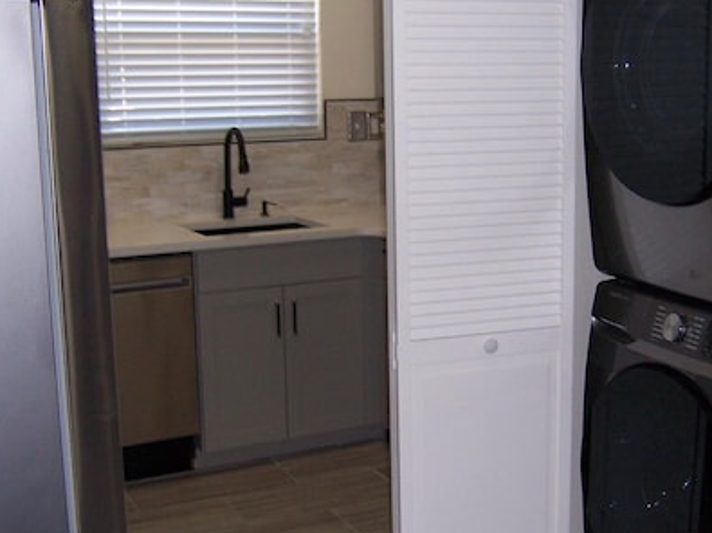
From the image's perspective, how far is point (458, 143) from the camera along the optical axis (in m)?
2.53

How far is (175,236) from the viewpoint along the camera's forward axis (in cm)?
409

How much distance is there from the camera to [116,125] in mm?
4449

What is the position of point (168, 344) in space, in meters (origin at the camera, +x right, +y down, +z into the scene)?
(-0.68, 0.29, 4.04)

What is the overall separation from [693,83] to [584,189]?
0.53 meters

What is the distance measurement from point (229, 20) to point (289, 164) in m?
0.64

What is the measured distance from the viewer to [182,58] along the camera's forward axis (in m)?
4.53

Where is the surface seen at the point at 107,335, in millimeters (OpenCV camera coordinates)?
(-437, 123, 1957)

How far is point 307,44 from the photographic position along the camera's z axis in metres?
4.72

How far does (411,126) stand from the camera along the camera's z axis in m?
2.48

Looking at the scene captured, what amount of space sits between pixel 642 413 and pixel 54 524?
1.35 m

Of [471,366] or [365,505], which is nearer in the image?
[471,366]

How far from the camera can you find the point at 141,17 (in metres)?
4.43

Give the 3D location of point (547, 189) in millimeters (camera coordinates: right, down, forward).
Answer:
(465, -187, 2626)

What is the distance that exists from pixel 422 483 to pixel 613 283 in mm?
682

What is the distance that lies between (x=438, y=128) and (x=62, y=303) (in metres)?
0.99

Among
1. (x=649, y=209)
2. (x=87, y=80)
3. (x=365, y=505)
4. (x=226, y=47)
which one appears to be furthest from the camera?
(x=226, y=47)

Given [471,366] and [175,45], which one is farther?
[175,45]

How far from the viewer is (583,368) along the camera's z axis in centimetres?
281

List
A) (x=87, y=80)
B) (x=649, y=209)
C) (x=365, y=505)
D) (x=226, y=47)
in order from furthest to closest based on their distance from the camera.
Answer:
(x=226, y=47) > (x=365, y=505) > (x=649, y=209) > (x=87, y=80)

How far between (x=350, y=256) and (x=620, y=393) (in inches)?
72.4

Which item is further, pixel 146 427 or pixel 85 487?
pixel 146 427

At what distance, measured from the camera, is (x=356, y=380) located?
14.4 ft
